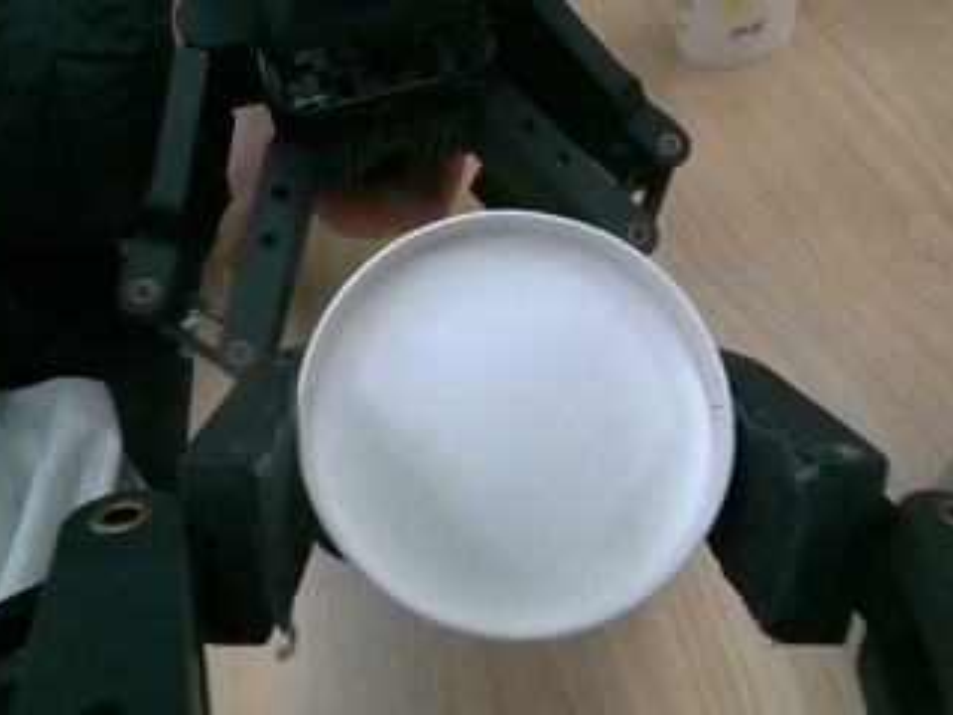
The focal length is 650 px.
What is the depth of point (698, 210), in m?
0.276
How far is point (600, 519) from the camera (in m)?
0.079
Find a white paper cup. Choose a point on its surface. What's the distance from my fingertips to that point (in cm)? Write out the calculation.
Where the fingertips would meet: at (499, 394), depth ~ 11.2 cm
White paper cup: at (513, 409), depth ~ 8.1 cm
Forward = object depth - fingertip depth = 8.1 - 11.2 = -3.1 cm
Right of the fingertips ~ -0.1 cm
Down from the fingertips ~ 0.0 cm
Total distance = sqrt(forward**2 + right**2 + down**2) = sqrt((-3.1)**2 + (-0.1)**2 + 0.0**2) = 3.1 cm
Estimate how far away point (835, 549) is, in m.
0.070
